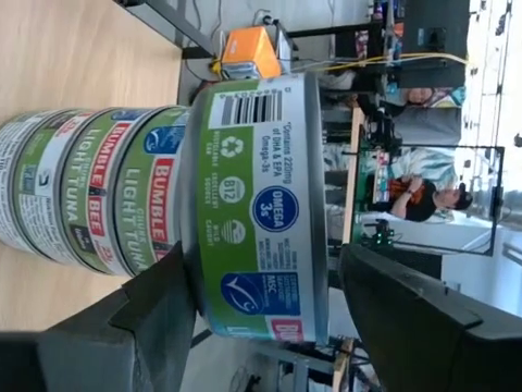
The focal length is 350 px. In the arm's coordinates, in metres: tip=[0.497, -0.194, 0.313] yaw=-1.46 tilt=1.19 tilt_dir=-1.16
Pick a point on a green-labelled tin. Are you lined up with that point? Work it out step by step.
Green-labelled tin: at (260, 207)
Where the gripper would land if it went straight down: (124, 242)
Gap right in the image ≈ -0.022 m (as if seen from straight overhead; perspective puts the point's pixel right of the landing spot)
Gap up in the image ≈ 0.018 m
Image right, in the arm's axes = (cos(yaw), sin(yaw)) = (cos(-1.46), sin(-1.46)) = (0.111, -0.994)
Image up, in the arm's axes = (-sin(yaw), cos(yaw)) = (0.994, 0.111)
Move = gap right × image right + gap up × image up = -0.022 × (0.111, -0.994) + 0.018 × (0.994, 0.111) = (0.015, 0.024) m
Target = tip + move = (0.497, -0.194) + (0.015, 0.024) = (0.512, -0.170) m
Distance to move = √(0.015² + 0.024²) = 0.028 m
Lined up (within 0.02 m)? 0.028 ≥ 0.02, so no
